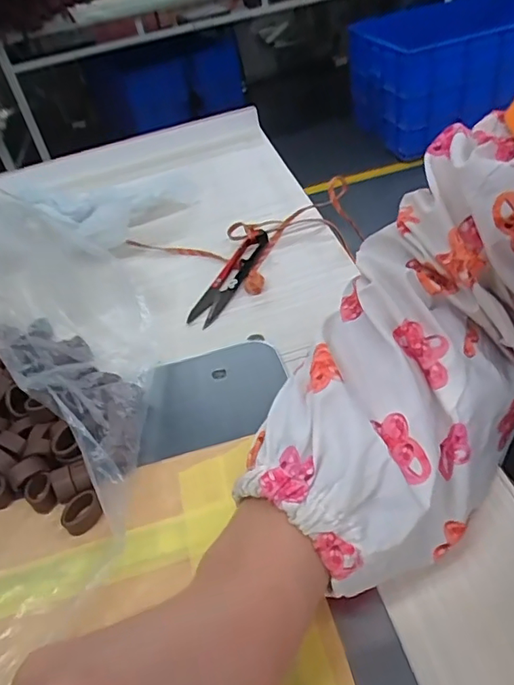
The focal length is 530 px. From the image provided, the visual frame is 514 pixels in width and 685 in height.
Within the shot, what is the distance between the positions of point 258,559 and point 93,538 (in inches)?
4.34

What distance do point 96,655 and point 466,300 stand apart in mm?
193

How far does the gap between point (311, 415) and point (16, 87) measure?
8.419ft

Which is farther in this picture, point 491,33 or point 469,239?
point 491,33

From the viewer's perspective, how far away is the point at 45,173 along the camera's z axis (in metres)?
0.56

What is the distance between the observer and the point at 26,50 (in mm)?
2091

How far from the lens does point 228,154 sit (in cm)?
56.8

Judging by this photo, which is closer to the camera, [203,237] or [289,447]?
[289,447]

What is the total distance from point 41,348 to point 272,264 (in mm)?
179

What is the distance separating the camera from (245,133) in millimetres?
594

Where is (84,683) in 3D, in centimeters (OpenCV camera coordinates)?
(-4.9, 9.6, 15.0)

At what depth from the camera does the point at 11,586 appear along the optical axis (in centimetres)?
25.0

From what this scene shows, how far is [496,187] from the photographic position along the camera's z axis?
0.20m

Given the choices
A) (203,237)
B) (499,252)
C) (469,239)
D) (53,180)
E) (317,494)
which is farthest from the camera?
(53,180)

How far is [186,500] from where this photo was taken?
269 millimetres

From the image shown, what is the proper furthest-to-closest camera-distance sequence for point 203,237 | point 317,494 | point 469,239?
point 203,237, point 469,239, point 317,494

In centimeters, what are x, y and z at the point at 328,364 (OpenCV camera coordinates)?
(3.0, 0.9, 22.1)

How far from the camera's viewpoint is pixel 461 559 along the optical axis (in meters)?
0.23

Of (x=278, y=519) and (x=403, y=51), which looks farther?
(x=403, y=51)

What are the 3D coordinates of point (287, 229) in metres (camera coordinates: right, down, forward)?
(0.025, -0.093, 0.440)

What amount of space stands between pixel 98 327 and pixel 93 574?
0.18 meters

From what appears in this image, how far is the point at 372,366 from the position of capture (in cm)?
22.9

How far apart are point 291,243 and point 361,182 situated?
207.0 centimetres
